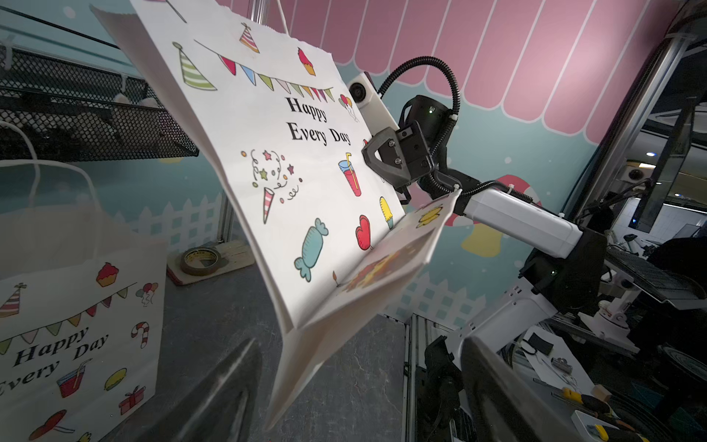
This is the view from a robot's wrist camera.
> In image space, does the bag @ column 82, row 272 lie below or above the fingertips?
The bag @ column 82, row 272 appears above the fingertips in the camera image.
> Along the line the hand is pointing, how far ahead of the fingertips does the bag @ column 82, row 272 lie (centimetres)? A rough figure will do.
The bag @ column 82, row 272 is 14 cm ahead.
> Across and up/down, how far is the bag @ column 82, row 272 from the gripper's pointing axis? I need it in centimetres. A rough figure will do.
It's 28 cm left and 8 cm down.
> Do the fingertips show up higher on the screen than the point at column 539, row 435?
Yes.
